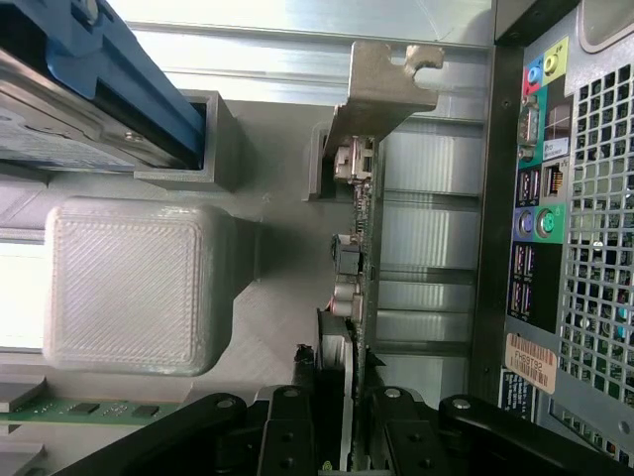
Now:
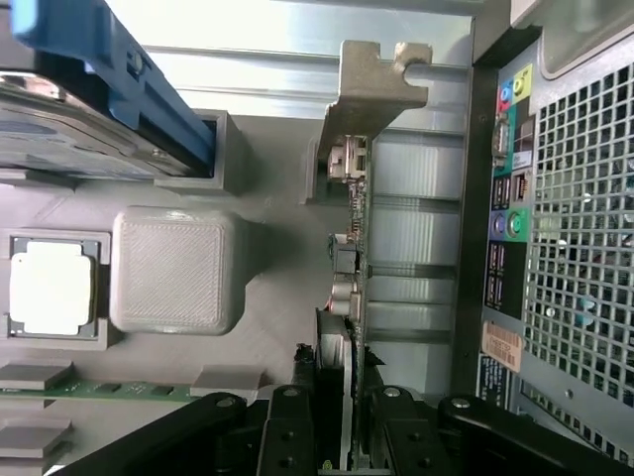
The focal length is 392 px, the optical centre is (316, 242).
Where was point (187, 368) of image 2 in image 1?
[175, 384]
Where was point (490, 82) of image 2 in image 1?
[515, 62]
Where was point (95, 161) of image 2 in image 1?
[60, 148]
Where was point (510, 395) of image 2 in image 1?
[536, 415]
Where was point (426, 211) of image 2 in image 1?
[441, 209]
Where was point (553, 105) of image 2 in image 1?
[597, 82]
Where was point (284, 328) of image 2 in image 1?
[283, 339]
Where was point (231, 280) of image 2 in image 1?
[211, 297]
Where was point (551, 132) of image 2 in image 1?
[594, 114]
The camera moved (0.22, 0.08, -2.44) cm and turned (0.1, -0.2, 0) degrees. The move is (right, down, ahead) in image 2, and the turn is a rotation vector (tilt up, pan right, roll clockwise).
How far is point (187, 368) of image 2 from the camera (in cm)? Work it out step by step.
Same point in image 1: (175, 384)
Lens distortion: small
Corrected for the turn = (175, 384) rotated by (-0.1, 0.2, 0) degrees = (176, 385)
Parallax in y = 385 - 368 = 17 px
Pixels from centre = 385 - 242 = 143 px
Depth = (focal length · move down - pixels from centre · move ahead) / parallax = (392 · 0.08 - 143 · (-2.44)) / 17 = (31.36 - (-348.92)) / 17 = 380.28 / 17 = 22.4 cm
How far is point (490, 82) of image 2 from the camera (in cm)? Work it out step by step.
Same point in image 1: (515, 62)
Lens distortion: small
Corrected for the turn = (515, 62) rotated by (-0.1, 0.2, 0) degrees = (517, 63)
Parallax in x = 517 - 490 = 27 px
Pixels from centre = 517 - 316 = 201 px
Depth = (focal length · move right - pixels from centre · move ahead) / parallax = (392 · 0.22 - 201 · (-2.44)) / 27 = (86.24 - (-490.44)) / 27 = 576.68 / 27 = 21.4 cm
